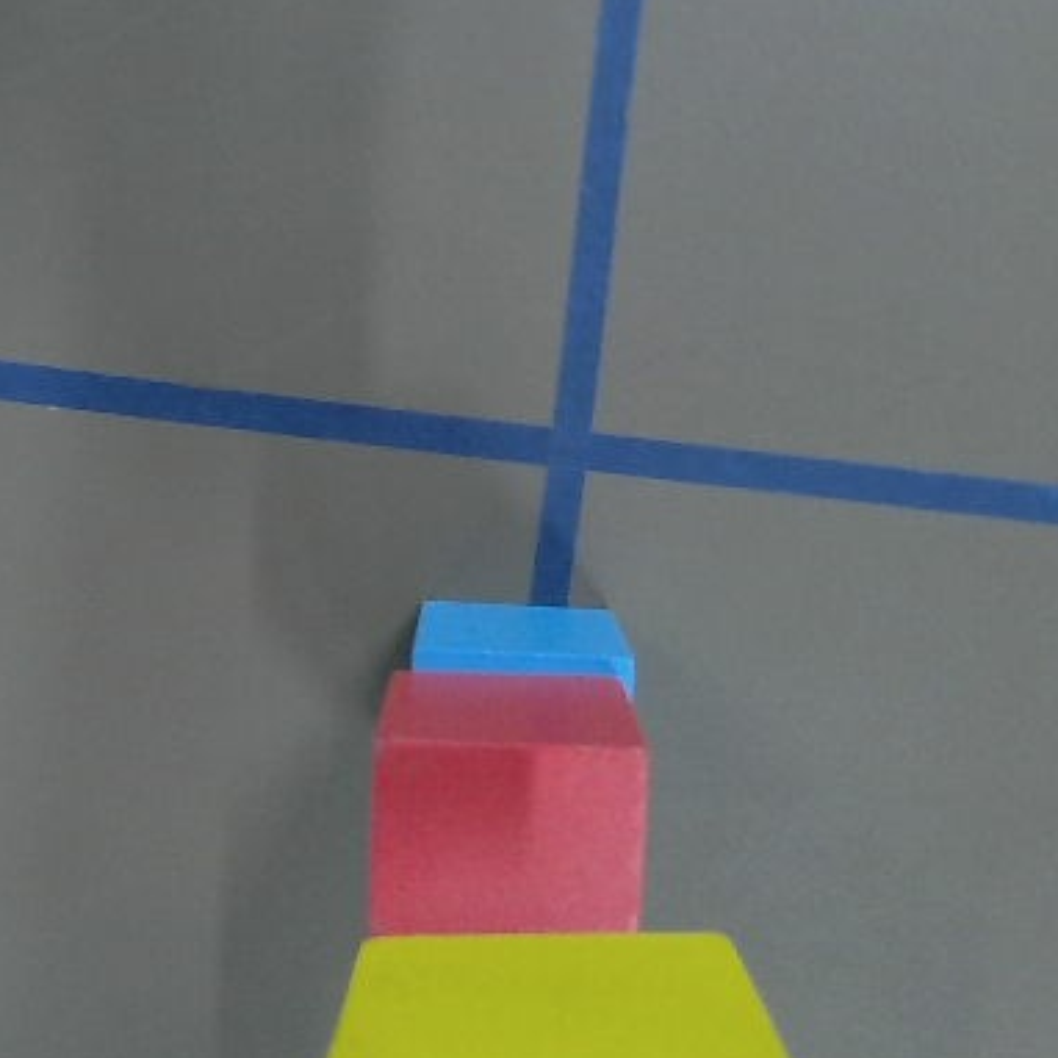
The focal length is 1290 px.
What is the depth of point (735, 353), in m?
0.326
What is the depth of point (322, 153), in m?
0.320
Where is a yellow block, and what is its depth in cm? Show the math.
Location: (560, 1026)
Opposite edges: (336, 1035), (779, 1035)
Size in pixels = 779 - 336 = 443 px
True size ~ 5.3 cm
Depth = focal length * true size / size in pixels = 1290 * 5.3 / 443 = 15.4 cm
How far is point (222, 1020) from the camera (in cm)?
35.1
